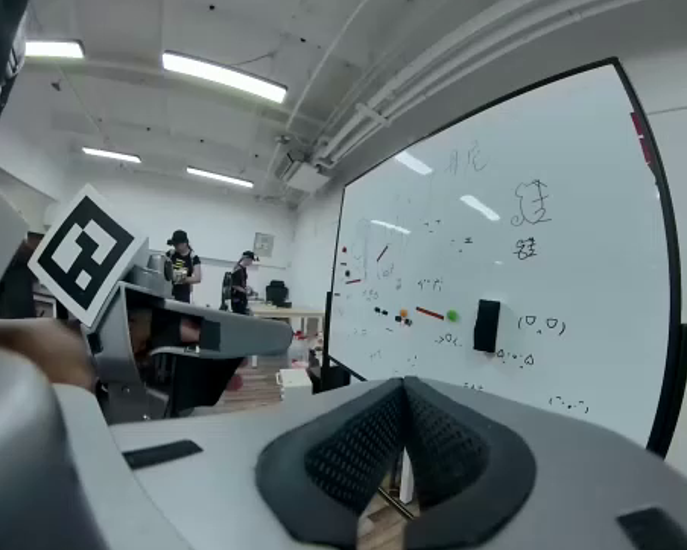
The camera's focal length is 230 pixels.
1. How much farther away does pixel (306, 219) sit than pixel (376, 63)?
Approx. 136 inches.
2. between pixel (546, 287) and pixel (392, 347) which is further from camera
Pixel (392, 347).
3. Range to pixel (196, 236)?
Approx. 201 inches.
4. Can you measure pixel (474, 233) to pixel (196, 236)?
Approx. 235 inches.
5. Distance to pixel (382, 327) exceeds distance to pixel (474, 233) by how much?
Approx. 11 inches.
